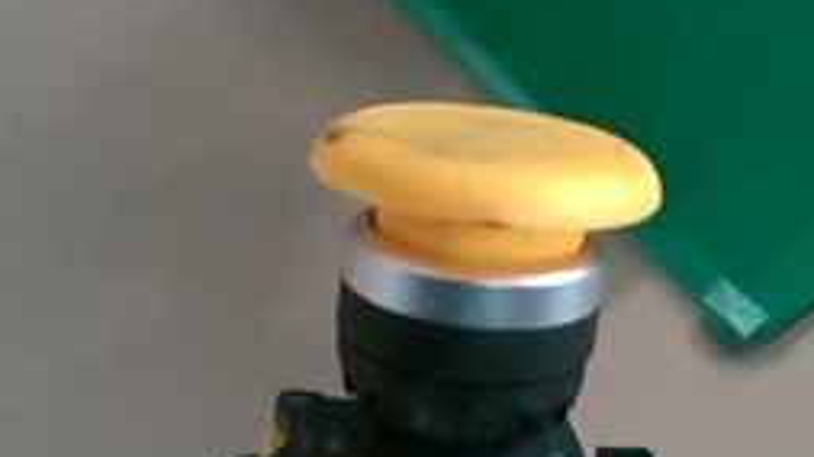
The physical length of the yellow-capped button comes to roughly 0.036 m.
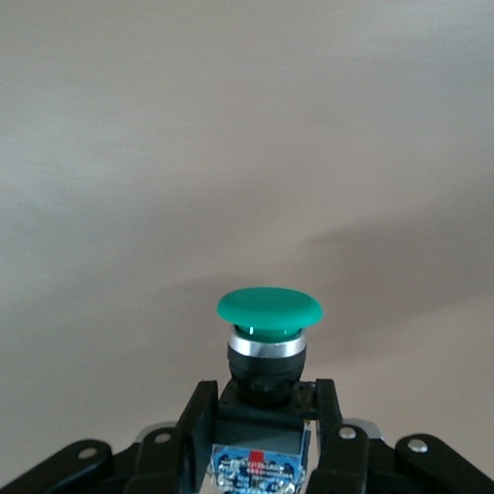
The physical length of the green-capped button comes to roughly 0.037 m.
